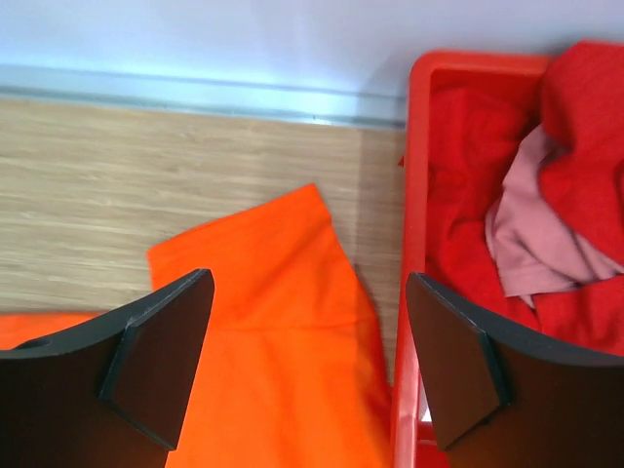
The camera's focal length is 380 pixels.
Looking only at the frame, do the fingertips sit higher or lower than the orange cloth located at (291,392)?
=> higher
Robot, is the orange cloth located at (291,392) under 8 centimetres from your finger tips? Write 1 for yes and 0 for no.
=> 0
